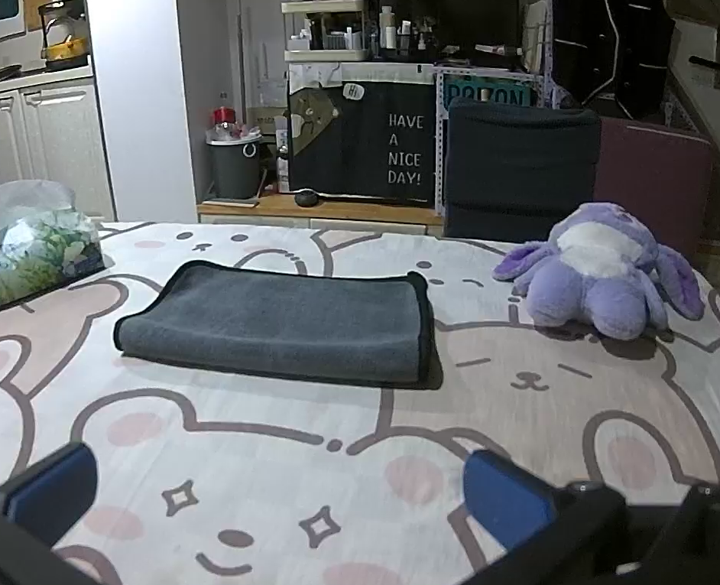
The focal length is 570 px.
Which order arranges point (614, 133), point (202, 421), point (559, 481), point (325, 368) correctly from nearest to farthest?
1. point (559, 481)
2. point (202, 421)
3. point (325, 368)
4. point (614, 133)

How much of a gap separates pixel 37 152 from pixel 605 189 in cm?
245.9

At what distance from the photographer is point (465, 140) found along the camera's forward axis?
1264mm

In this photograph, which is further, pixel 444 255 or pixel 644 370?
pixel 444 255

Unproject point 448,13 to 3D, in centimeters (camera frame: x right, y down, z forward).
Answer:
(41.0, -119.6, 222.8)

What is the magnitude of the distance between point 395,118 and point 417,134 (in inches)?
4.13

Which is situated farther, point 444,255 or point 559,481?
point 444,255

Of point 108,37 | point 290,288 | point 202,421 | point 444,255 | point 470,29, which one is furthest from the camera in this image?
point 470,29

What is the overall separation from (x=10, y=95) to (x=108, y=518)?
263.5 cm

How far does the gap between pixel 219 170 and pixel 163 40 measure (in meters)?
0.614

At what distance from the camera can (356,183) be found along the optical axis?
7.604 ft

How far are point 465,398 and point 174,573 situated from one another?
0.897 feet

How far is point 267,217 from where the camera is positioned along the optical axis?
2.344 meters

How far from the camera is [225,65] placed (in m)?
2.432

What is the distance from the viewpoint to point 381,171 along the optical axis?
227.9cm

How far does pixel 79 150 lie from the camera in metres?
2.331

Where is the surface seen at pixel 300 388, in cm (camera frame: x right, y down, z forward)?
(-5.1, 8.2, 48.1)

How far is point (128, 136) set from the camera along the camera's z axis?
225.8 centimetres

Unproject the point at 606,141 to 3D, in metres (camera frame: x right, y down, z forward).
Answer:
(0.834, -0.503, 1.733)

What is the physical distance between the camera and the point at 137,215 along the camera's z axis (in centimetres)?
243.7

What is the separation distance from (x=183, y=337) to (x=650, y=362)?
458 millimetres

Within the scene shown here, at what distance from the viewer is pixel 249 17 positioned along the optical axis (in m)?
2.381

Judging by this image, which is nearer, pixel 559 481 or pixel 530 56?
pixel 559 481
